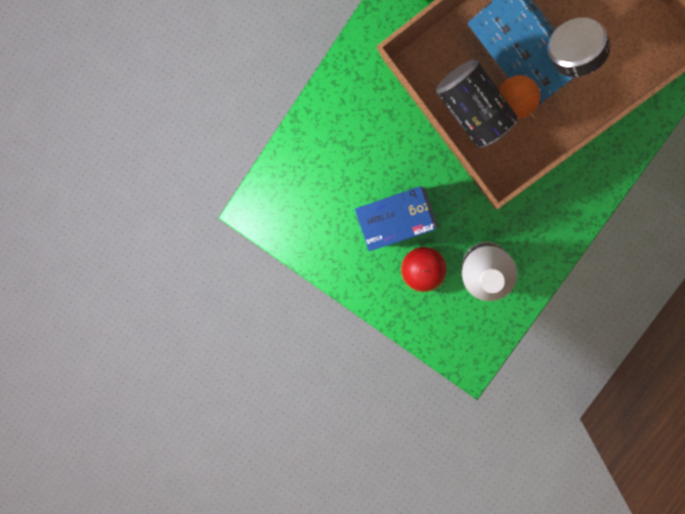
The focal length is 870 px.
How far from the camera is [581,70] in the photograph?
48.61 inches

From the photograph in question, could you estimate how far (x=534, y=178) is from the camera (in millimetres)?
1264

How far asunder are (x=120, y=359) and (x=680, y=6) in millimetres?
1537

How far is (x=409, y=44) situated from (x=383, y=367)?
3.074ft

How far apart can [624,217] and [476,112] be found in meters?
0.900

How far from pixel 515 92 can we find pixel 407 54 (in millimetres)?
206

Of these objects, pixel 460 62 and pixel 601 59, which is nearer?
pixel 601 59

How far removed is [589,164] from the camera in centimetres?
136.9

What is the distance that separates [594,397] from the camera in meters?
2.040

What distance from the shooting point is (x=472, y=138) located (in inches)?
50.37

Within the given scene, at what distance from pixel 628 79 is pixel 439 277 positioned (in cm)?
42.7

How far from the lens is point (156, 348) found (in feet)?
7.158

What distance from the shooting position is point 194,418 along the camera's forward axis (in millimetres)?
2179

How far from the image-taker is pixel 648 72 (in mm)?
1345

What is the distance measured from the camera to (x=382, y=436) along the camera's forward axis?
2.116 m

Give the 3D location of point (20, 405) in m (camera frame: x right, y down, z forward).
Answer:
(-0.830, 0.385, 2.241)

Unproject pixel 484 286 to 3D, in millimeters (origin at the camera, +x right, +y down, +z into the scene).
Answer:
(181, 37, 1104)

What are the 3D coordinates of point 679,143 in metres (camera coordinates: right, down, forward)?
(0.771, -0.259, 1.981)

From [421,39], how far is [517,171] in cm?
26.2

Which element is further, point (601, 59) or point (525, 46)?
point (525, 46)
